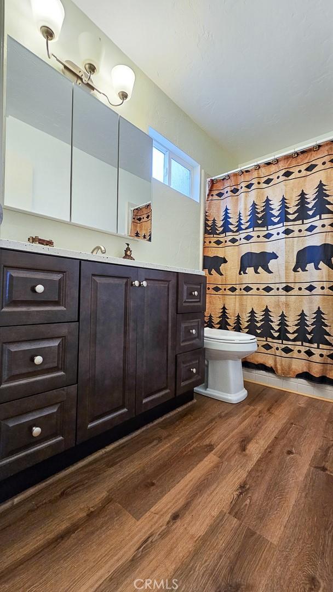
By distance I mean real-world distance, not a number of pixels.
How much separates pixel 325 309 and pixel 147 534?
172 centimetres

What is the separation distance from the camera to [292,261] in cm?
199

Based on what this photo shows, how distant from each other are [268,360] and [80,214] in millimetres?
1778

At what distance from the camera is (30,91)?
4.10 ft

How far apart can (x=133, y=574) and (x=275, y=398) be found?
4.80ft

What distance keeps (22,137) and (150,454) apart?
1611 mm

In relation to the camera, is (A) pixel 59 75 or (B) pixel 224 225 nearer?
(A) pixel 59 75

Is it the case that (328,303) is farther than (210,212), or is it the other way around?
(210,212)

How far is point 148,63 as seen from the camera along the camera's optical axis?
1720 millimetres

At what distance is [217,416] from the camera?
1540mm

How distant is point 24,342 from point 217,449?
0.98 m

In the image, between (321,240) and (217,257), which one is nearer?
(321,240)

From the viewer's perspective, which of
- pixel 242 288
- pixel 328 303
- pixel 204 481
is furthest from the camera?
pixel 242 288

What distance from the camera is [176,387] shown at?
4.86 ft

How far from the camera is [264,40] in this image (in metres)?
1.55

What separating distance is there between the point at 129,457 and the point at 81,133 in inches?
66.7

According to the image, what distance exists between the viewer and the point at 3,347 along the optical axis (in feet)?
2.66

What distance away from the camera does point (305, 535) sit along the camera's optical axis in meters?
0.79

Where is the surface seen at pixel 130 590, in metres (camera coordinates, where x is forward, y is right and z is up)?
(0.63, -0.09, -0.73)

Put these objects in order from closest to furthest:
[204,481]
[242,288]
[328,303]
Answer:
[204,481]
[328,303]
[242,288]

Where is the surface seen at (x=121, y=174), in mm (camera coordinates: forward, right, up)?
(1643, -292, 783)

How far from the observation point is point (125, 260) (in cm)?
116

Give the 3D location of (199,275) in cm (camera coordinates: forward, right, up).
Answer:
(165, 21, 13)
